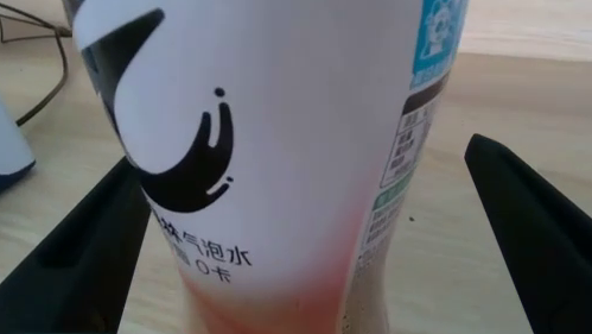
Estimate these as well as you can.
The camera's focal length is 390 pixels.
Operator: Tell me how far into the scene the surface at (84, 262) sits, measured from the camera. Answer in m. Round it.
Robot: 0.08 m
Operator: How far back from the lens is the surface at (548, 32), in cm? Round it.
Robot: 39 cm
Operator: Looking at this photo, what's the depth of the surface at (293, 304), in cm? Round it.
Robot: 8 cm
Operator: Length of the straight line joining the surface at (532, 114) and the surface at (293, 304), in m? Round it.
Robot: 0.31 m
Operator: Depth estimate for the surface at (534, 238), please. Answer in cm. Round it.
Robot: 9 cm
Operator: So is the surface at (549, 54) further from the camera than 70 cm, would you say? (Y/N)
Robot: N
